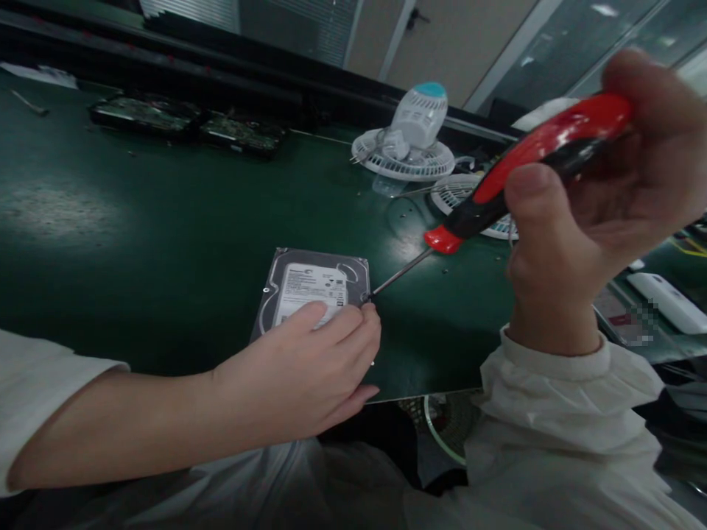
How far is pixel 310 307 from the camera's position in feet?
0.49

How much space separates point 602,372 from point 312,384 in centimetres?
20.9

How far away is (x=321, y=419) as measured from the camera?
0.14 m

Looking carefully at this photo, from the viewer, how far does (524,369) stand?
0.590 ft

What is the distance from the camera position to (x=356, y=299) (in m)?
0.23

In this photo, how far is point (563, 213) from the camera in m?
0.10

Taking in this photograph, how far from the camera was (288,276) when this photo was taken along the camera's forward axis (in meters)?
0.22

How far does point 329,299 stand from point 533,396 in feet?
0.63

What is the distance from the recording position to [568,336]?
0.484 ft

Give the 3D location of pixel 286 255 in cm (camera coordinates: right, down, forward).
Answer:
(-6.7, -1.2, 23.6)

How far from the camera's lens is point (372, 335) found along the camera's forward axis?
0.17 m

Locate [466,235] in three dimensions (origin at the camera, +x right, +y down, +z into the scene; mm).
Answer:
(69, -24, 144)

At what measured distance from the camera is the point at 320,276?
23.2 cm

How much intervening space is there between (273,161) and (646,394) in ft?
1.71

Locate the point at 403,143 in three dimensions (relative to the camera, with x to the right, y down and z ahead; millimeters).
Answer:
(82, -268, 404)
